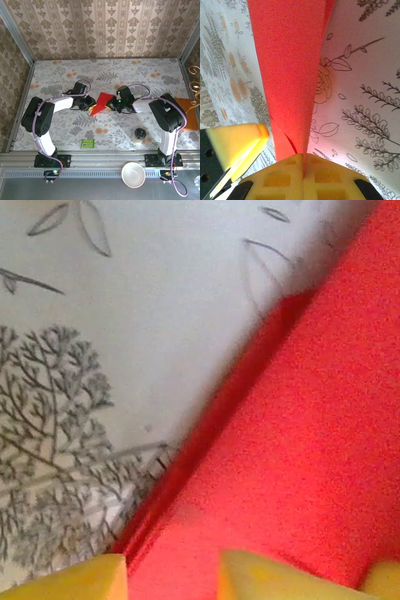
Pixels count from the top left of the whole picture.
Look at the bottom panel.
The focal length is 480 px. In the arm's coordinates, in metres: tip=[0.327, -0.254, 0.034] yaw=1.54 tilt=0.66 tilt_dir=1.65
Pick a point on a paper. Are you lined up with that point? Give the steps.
Paper: at (380, 388)
Where the gripper would land, going straight down: (135, 540)
Offset right in the picture ≈ 0.077 m
Offset up in the picture ≈ 0.019 m
Picture right, in the arm's axes = (cos(yaw), sin(yaw)) = (cos(1.54), sin(1.54)) = (0.031, 1.000)
Picture up, in the arm's axes = (-sin(yaw), cos(yaw)) = (-1.000, 0.031)
Move = offset right × picture right + offset up × picture up = 0.077 × (0.031, 1.000) + 0.019 × (-1.000, 0.031) = (-0.017, 0.078) m
New position = tip + move = (0.327, -0.254) + (-0.017, 0.078) = (0.310, -0.176) m
Distance to move = √((-0.017)² + 0.078²) = 0.080 m
Lined up (within 0.02 m)? 0.080 ≥ 0.02, so no
